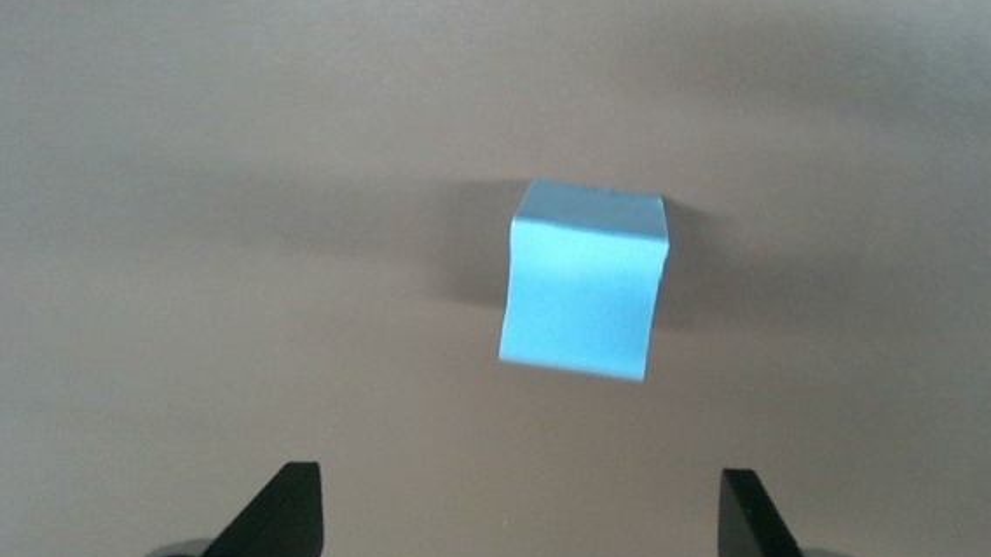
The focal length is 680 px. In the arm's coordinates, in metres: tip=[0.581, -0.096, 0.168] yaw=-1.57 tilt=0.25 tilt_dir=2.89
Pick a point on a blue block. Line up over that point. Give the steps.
Blue block: pixel (587, 281)
Spot straight below the gripper: (554, 320)
Error right in the picture: about 0.013 m
Error up in the picture: about 0.016 m
Picture right, in the arm's axes = (cos(yaw), sin(yaw)) = (cos(-1.57), sin(-1.57)) = (0.001, -1.000)
Picture up, in the arm's axes = (-sin(yaw), cos(yaw)) = (1.000, 0.001)
Move = error right * picture right + error up * picture up = 0.013 * (0.001, -1.000) + 0.016 * (1.000, 0.001) = (0.016, -0.013) m
Target = tip + move = (0.581, -0.096) + (0.016, -0.013) = (0.597, -0.109) m
Distance to move = sqrt(0.016^2 + (-0.013)^2) = 0.021 m
Lined up already (within 0.02 m)? 0.021 >= 0.02, so no
